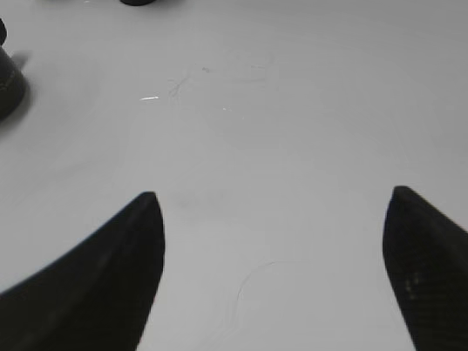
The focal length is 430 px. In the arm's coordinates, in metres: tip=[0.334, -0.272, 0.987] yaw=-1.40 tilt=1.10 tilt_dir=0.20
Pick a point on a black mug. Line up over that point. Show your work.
Black mug: at (12, 84)
Where the gripper would land: below the image
Error right in the image ~ -0.256 m
Error up in the image ~ 0.239 m
Image right, in the arm's axes = (cos(yaw), sin(yaw)) = (cos(-1.40), sin(-1.40)) = (0.170, -0.985)
Image up, in the arm's axes = (-sin(yaw), cos(yaw)) = (0.985, 0.170)
Move = error right * image right + error up * image up = -0.256 * (0.170, -0.985) + 0.239 * (0.985, 0.170) = (0.192, 0.293) m
Goal = tip + move = (0.334, -0.272) + (0.192, 0.293) = (0.526, 0.021) m
Distance to move = sqrt(0.192**2 + 0.293**2) = 0.350 m
Lined up before the move (within 0.02 m)? 0.350 >= 0.02, so no
